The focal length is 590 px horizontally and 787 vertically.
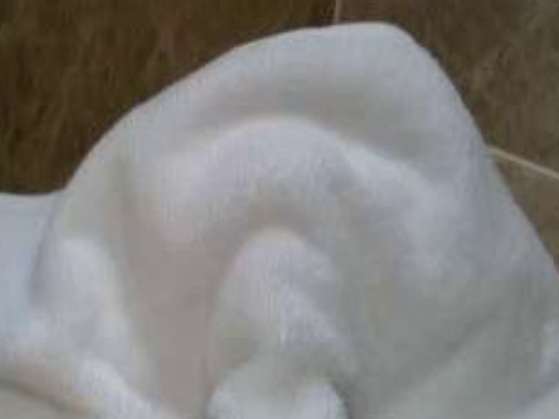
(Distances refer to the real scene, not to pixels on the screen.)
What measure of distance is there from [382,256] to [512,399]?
59 millimetres

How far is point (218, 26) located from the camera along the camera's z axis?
18.67 inches

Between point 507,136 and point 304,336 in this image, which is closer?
point 304,336

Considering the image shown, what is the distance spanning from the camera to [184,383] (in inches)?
7.90

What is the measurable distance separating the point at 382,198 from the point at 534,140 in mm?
391

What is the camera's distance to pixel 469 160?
0.21 m

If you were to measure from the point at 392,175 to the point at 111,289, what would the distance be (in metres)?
0.10

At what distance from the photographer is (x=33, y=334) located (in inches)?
8.39

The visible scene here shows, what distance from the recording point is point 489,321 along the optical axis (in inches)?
7.88

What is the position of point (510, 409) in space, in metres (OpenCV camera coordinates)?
(0.078, 0.051, 0.200)

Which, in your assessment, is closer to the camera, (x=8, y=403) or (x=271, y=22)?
(x=8, y=403)

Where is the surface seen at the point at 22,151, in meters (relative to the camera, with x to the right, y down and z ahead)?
(-0.157, -0.026, 0.357)

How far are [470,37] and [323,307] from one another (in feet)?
1.38

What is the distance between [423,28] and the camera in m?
0.57

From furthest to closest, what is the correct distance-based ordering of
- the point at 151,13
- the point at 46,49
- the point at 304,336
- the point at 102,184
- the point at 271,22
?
1. the point at 271,22
2. the point at 151,13
3. the point at 46,49
4. the point at 102,184
5. the point at 304,336

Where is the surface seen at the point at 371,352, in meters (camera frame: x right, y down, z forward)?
(0.030, 0.035, 0.194)

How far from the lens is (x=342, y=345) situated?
18.9 centimetres

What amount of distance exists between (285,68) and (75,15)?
214 mm

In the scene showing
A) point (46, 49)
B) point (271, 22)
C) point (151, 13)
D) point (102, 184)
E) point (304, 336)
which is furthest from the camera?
point (271, 22)

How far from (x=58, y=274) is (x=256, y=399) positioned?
0.289ft

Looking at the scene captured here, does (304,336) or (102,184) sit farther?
(102,184)

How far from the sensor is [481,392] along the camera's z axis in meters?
0.20

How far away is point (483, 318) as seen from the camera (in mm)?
200
